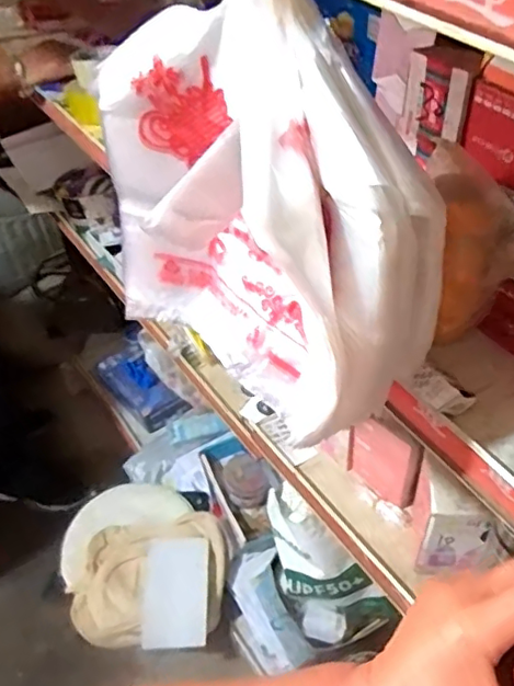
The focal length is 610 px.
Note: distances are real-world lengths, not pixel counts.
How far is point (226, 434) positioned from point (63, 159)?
81.1 centimetres

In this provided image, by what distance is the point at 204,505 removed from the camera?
133.4 centimetres

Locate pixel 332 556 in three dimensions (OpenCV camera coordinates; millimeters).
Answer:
(127, 345, 958)

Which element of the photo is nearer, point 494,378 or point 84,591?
point 494,378

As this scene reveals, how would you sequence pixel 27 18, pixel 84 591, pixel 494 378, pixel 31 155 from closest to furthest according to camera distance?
pixel 494 378
pixel 84 591
pixel 27 18
pixel 31 155

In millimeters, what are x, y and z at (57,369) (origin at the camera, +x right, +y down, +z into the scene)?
(-579, 88, 1976)

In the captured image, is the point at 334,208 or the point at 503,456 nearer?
the point at 334,208

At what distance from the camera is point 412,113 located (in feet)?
1.757

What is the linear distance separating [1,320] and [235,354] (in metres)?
1.883

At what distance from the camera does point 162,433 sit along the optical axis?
1567 mm

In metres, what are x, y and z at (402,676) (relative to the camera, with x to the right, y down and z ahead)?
(0.062, 0.141, 0.243)

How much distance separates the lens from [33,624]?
47.22 inches

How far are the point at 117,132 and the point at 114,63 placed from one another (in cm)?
4.2

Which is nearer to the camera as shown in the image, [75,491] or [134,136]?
[134,136]

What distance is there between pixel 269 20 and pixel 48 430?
1.673 meters

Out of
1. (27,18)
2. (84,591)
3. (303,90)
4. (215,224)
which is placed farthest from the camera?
(27,18)

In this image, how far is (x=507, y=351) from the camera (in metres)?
0.527

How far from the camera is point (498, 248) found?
1.547 ft

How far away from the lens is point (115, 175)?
1.503 feet

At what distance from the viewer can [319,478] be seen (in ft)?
2.654

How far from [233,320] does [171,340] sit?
0.650m

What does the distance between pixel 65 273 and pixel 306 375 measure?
1.897 meters

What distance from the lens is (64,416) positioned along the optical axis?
1.887 metres
